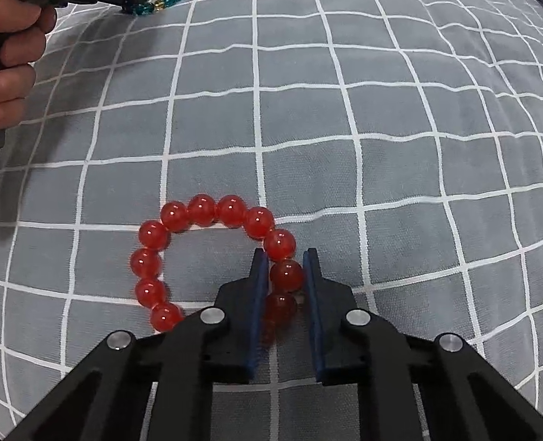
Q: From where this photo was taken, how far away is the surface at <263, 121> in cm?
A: About 15.0 centimeters.
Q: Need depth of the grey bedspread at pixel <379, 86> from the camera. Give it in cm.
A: It's about 15.5 centimeters away.
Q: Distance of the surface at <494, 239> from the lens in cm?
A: Roughly 12.8 centimeters.
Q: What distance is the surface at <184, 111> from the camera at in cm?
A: The camera is 15.3 centimeters from the surface at <184, 111>.
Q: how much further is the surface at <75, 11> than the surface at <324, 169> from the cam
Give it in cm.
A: That's about 6.4 centimeters.
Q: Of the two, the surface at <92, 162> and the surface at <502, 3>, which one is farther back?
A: That would be the surface at <502, 3>.
